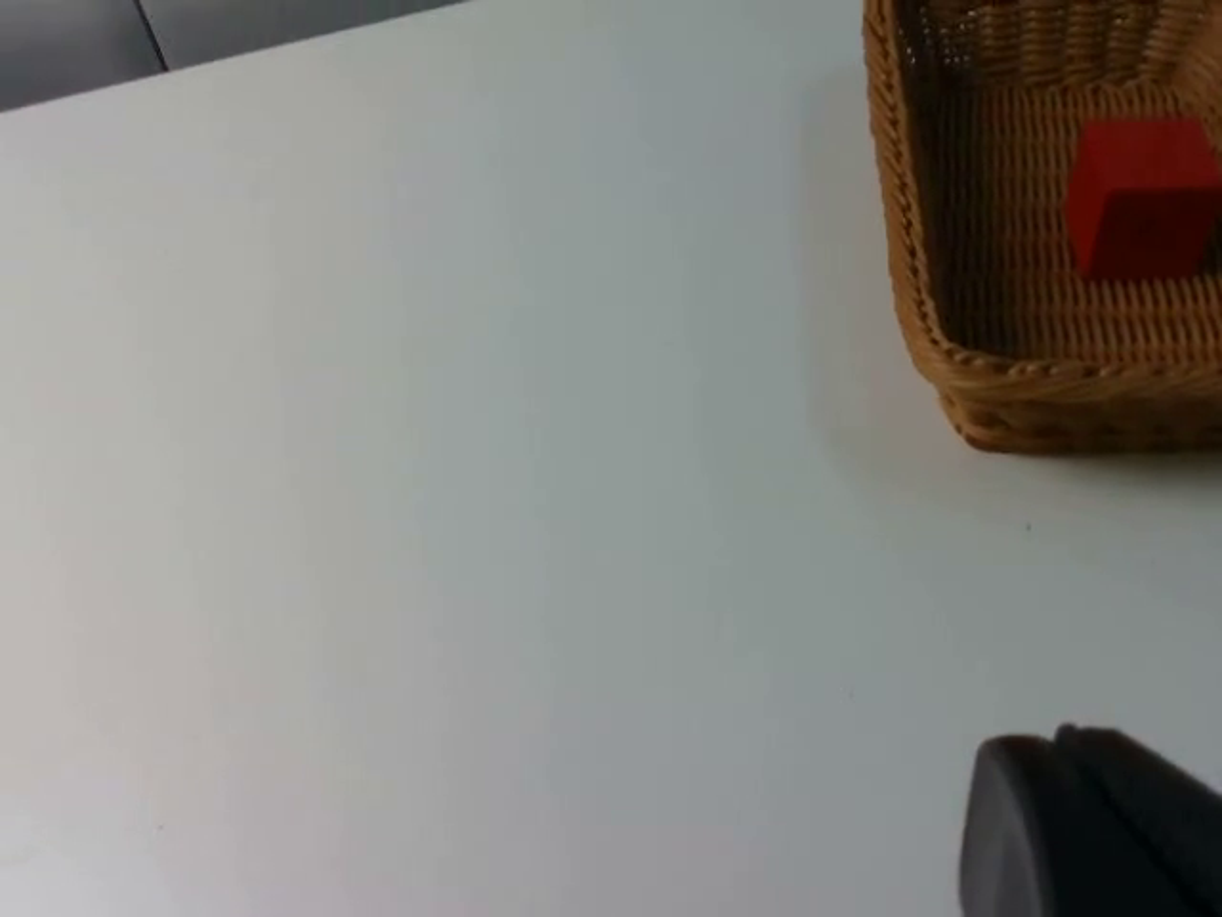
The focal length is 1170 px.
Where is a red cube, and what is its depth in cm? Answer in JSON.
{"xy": [1142, 201], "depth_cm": 50.0}
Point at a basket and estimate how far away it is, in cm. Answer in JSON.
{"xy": [1007, 325], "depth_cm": 52.3}
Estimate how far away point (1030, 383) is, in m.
0.438
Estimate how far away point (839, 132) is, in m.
0.626
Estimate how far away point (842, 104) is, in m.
0.641
